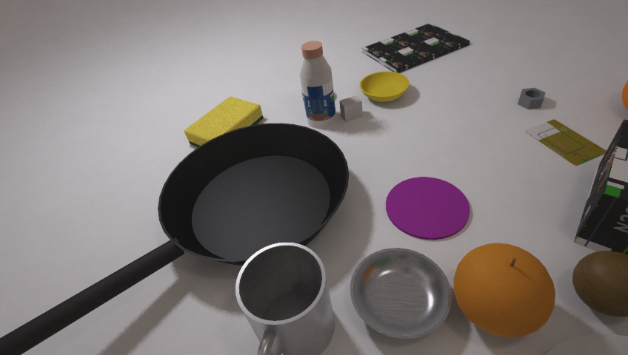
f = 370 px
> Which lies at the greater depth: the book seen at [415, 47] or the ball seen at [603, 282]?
The book
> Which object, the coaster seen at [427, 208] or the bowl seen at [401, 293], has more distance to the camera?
The coaster
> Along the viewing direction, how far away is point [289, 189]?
50.1 centimeters
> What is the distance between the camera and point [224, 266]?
42.9 centimeters
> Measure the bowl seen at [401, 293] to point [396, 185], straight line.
15.3 centimeters
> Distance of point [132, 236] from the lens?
48.2 centimeters
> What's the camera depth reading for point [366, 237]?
43.4 centimeters
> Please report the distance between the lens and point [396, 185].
48.2 centimeters
